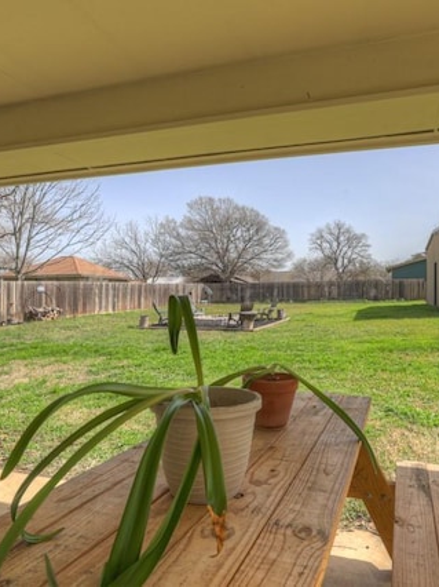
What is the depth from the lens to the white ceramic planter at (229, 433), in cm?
90.3
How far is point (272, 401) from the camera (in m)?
1.433
